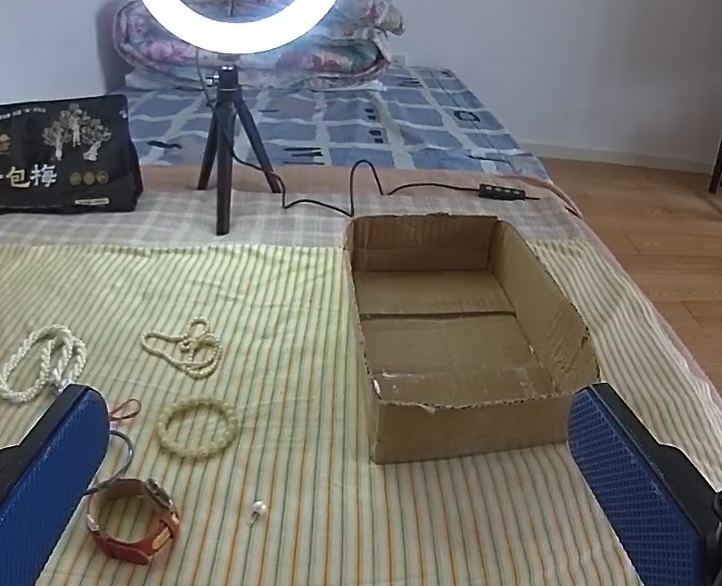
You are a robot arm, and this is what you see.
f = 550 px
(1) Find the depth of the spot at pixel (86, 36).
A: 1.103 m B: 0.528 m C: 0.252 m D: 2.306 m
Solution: A
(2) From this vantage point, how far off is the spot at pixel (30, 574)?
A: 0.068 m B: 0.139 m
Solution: A
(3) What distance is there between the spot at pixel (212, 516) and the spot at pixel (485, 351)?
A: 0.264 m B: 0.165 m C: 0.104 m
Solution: A
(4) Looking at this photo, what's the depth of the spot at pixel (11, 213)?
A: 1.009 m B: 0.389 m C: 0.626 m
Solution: C
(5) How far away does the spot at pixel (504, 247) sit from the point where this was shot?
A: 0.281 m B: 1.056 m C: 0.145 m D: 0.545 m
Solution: D
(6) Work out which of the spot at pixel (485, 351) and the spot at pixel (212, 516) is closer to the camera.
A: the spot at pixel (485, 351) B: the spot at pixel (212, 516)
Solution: B
